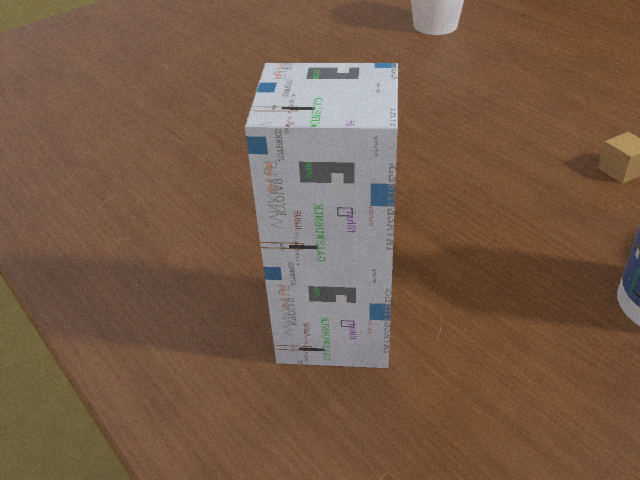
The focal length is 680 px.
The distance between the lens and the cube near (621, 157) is 59.5 cm.
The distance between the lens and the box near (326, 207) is 37.4 cm.
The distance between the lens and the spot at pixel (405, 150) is 65.8 cm.
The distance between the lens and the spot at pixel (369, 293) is 41.5 cm.
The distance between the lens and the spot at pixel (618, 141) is 60.3 cm.
